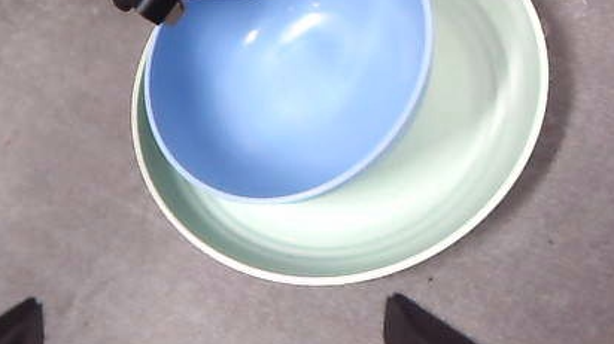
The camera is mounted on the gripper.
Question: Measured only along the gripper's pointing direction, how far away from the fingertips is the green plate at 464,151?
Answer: I'd say 19.2 cm.

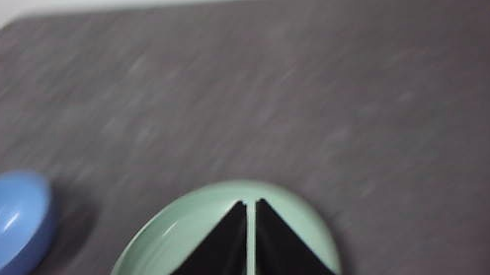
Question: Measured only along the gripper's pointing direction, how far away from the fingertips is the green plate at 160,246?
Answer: I'd say 24.9 cm.

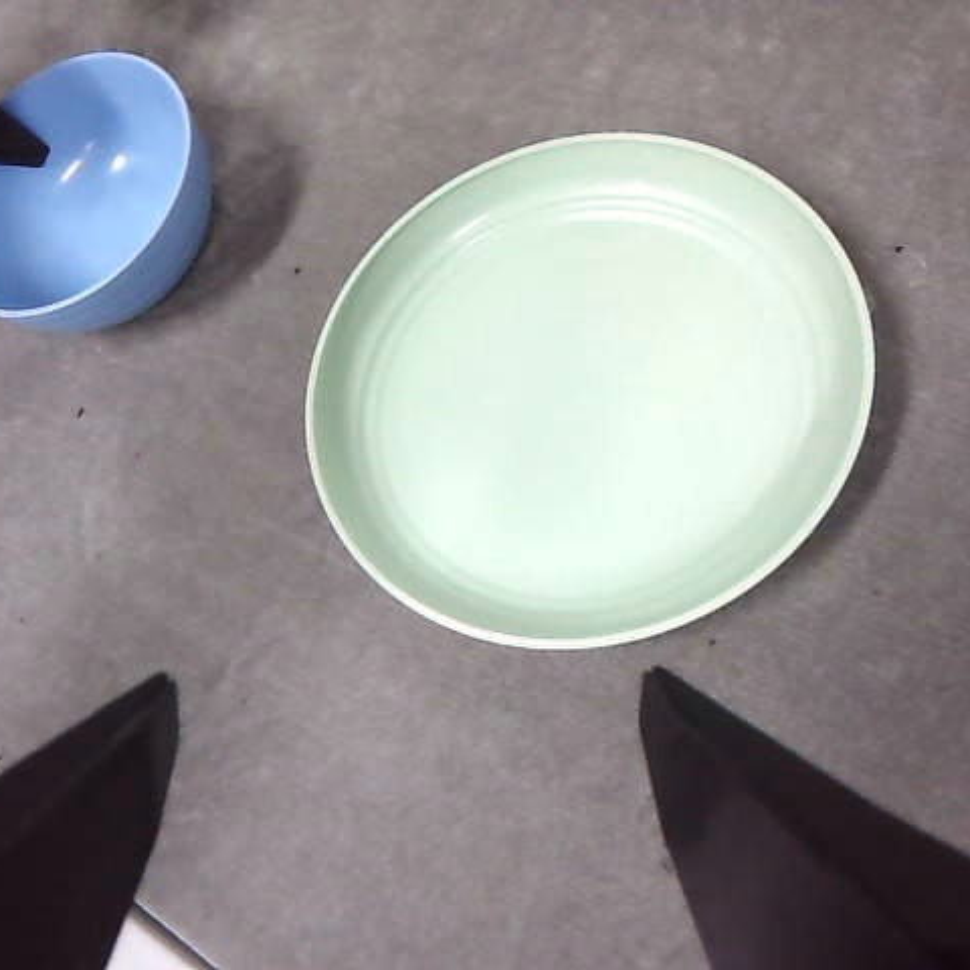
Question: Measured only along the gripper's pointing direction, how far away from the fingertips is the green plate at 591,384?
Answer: I'd say 23.4 cm.

